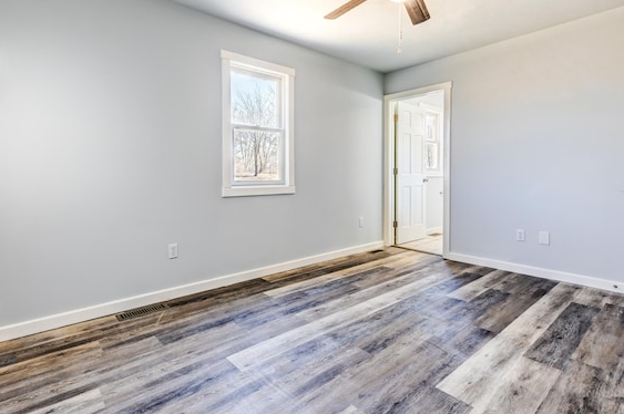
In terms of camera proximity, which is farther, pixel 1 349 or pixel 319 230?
pixel 319 230

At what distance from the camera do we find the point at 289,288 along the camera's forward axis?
330 cm

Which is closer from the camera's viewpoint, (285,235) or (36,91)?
(36,91)

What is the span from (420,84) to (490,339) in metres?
3.38

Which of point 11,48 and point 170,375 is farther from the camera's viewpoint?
point 11,48

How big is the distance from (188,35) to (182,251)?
6.23 feet

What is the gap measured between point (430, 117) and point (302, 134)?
3.27 m

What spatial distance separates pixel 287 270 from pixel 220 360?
6.20 feet

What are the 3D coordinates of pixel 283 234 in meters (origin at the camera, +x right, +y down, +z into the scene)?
(-0.33, 0.31, 3.87)

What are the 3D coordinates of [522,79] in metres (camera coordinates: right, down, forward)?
(2.21, -1.34, 3.71)

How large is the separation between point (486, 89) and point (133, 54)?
3609mm

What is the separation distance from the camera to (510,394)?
1715mm

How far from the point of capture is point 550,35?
3.50 meters

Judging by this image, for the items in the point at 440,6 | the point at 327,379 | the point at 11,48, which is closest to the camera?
the point at 327,379

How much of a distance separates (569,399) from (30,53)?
3746 millimetres

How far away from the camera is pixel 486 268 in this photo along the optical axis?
158 inches

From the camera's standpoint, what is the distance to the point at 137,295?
9.26ft

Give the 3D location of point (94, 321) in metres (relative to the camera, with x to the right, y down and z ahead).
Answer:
(-1.63, 0.86, 2.54)

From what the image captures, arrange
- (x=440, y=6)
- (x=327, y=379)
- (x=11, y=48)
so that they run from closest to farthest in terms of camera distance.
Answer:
(x=327, y=379) < (x=11, y=48) < (x=440, y=6)

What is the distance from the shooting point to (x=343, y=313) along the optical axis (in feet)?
8.84

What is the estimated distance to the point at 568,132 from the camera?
11.3 ft

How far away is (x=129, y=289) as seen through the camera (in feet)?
9.12

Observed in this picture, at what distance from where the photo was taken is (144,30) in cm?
277
